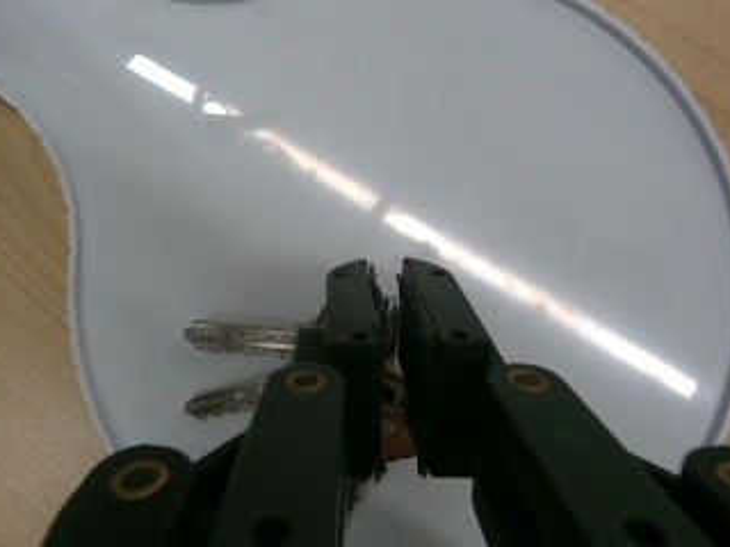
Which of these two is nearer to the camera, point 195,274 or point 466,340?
point 466,340

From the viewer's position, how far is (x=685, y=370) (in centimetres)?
12.5

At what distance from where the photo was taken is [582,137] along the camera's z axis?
127mm

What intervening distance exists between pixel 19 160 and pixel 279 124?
7.9 centimetres

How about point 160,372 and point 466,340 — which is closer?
point 466,340

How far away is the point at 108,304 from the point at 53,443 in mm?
46

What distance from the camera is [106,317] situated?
12.5 centimetres

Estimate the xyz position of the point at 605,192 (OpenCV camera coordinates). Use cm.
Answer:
(6.0, -2.0, 12.7)

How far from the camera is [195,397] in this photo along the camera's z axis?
4.87 inches

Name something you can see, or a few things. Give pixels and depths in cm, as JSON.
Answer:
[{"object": "white tray", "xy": [498, 137], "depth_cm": 12.8}]

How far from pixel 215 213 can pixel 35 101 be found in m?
0.057

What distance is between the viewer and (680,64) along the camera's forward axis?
0.452 ft

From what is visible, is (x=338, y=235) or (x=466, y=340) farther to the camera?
(x=338, y=235)

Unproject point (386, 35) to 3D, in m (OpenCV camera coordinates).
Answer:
(0.006, -0.062, 0.129)

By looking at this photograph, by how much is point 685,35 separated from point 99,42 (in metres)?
0.159

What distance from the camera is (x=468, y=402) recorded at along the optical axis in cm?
7.8

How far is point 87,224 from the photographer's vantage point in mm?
126

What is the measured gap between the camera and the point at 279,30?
0.424 feet
